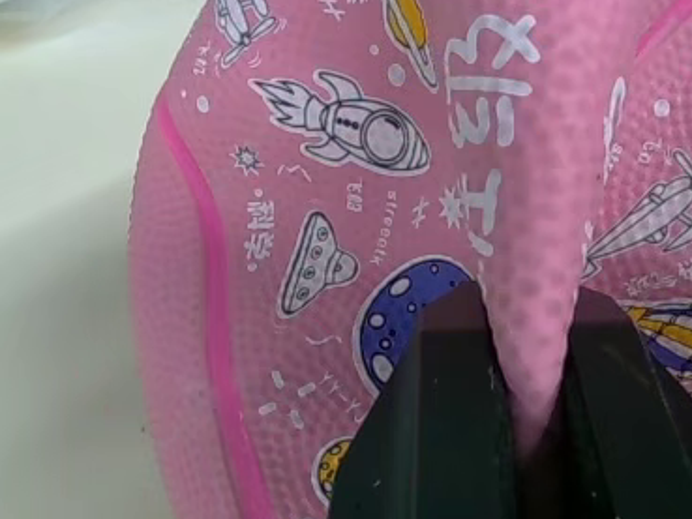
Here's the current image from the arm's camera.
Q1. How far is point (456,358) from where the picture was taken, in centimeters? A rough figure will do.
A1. Approx. 7 cm.

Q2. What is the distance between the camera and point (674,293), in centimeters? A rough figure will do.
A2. Approx. 11 cm.

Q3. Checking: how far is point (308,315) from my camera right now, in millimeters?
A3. Approx. 126 mm.

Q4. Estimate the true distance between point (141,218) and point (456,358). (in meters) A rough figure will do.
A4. Approx. 0.09 m.

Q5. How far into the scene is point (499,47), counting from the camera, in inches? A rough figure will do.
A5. Approx. 3 in.

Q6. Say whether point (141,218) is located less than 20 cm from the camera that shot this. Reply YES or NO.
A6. YES.

